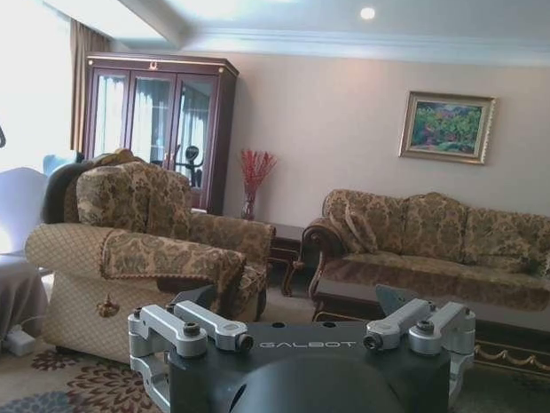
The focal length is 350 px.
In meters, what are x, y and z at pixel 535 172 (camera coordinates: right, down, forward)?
(2.464, -0.319, 3.259)

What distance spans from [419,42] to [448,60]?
33.6 cm

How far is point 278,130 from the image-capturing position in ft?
12.29

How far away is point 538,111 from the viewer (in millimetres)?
3231

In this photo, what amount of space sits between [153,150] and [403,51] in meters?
2.72

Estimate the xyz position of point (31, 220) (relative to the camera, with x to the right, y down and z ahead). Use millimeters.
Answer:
(-1331, 78, 1903)

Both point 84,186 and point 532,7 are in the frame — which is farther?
point 532,7

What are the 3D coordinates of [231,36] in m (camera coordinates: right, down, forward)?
(-0.467, -1.840, 3.806)

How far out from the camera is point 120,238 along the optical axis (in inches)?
59.82

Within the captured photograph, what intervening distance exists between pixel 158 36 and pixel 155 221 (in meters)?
2.58

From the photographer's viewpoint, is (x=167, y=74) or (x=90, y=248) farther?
(x=167, y=74)

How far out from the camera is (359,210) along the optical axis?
3.29 meters

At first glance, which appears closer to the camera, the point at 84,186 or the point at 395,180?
the point at 84,186

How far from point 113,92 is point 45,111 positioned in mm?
677

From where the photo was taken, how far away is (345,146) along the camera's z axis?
11.845ft

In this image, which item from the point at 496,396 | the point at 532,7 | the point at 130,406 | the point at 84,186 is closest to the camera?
the point at 130,406

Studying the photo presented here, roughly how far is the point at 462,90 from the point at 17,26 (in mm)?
4124

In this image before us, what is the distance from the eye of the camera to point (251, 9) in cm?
326.7

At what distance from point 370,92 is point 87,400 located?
335.8 cm

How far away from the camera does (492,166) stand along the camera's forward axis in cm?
333.4

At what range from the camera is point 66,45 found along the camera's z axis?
3.60 metres

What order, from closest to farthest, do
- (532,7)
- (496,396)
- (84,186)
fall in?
(84,186)
(496,396)
(532,7)

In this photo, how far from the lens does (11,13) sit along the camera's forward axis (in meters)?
3.05
